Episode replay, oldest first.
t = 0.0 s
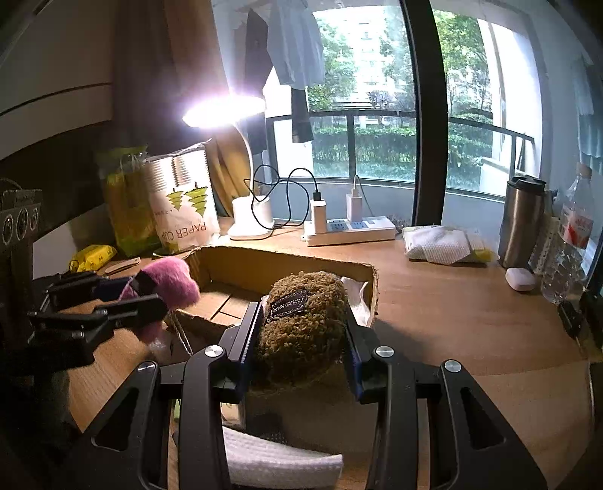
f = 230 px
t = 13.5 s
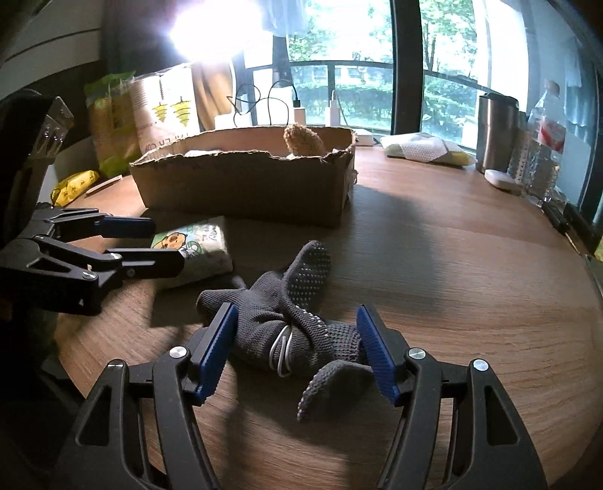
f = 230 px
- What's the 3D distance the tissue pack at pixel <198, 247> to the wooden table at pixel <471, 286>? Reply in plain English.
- Approximately 20.1 cm.
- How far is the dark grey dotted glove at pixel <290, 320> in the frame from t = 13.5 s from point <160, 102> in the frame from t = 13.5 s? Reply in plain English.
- I'd say 50.2 cm.
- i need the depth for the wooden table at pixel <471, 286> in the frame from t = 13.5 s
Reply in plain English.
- It's about 13.6 cm away.
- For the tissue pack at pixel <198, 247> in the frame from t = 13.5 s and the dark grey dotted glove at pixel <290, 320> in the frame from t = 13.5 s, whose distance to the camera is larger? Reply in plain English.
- The tissue pack, I'd say.
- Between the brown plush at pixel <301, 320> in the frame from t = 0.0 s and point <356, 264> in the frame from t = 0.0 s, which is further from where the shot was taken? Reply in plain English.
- Point <356, 264> in the frame from t = 0.0 s is more distant.
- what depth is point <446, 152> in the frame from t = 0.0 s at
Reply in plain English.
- Close to 42.3 cm.
